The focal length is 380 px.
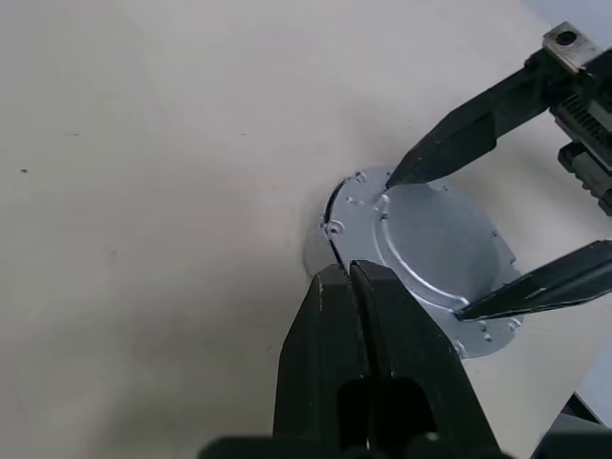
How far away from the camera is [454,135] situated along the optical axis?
0.153m

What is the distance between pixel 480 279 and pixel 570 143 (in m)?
0.066

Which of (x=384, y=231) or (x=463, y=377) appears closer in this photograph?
(x=463, y=377)

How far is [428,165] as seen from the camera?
0.162m

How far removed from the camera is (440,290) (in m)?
0.143

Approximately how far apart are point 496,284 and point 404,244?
0.041 meters

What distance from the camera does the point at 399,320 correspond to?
68mm

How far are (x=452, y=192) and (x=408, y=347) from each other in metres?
0.128

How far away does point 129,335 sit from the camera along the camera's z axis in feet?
0.434

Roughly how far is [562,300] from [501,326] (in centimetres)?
2.5

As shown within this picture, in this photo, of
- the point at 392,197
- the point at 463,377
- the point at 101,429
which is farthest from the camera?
the point at 392,197

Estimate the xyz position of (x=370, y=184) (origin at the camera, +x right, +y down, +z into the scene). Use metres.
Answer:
(0.028, -0.021, 0.164)

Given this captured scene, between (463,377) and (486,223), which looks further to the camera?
(486,223)

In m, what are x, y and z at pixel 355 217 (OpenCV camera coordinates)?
(0.019, -0.006, 0.152)

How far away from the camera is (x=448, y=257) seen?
0.153 metres

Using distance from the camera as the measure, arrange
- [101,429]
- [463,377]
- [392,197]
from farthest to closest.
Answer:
[392,197] > [101,429] > [463,377]

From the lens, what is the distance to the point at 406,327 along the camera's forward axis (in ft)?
0.220

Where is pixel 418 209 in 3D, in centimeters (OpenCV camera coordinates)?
(4.8, -1.0, 16.2)

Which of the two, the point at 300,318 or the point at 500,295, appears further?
the point at 500,295

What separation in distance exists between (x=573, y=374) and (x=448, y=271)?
11.3cm

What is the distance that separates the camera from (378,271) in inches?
3.40

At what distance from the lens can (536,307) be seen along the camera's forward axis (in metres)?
0.128

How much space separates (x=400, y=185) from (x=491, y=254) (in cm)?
4.8
